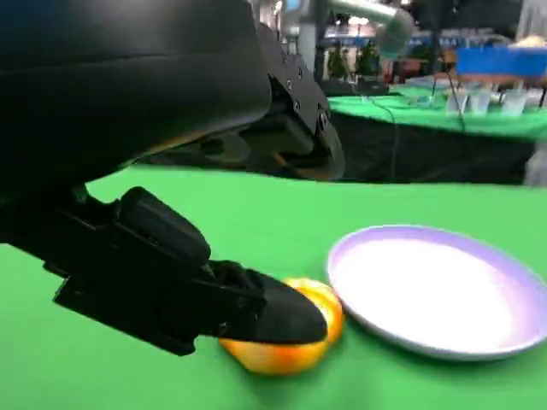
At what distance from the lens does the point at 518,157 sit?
946mm

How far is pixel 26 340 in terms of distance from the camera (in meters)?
0.278

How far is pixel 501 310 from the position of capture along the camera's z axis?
307 mm

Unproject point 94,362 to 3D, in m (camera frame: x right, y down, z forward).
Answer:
(-0.141, 0.121, 0.256)

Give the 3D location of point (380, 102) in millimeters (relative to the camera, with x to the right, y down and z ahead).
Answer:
(320, -327, 1049)

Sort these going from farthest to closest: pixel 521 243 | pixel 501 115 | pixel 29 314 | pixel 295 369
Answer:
pixel 501 115, pixel 521 243, pixel 29 314, pixel 295 369

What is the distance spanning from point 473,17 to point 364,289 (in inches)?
98.94

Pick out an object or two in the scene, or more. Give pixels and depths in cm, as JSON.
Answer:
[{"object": "bread", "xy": [279, 358], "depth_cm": 22.7}, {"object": "plate", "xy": [409, 340], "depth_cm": 25.1}]

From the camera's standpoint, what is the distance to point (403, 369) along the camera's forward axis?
251 mm

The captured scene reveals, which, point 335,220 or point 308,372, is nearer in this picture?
point 308,372

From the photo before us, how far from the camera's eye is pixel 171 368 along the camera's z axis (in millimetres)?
252

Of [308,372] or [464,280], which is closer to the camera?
[308,372]

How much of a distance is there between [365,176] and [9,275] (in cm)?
87.0

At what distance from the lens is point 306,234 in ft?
1.498

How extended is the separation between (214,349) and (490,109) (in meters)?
1.030

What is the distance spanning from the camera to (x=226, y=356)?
26.2cm

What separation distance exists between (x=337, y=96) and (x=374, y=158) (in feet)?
0.859

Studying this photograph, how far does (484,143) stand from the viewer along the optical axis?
942 millimetres
